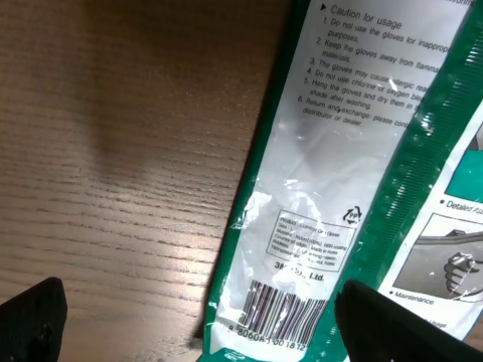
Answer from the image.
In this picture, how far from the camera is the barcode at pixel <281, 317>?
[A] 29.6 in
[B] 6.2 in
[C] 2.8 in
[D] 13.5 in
B
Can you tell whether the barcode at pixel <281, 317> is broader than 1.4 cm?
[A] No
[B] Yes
B
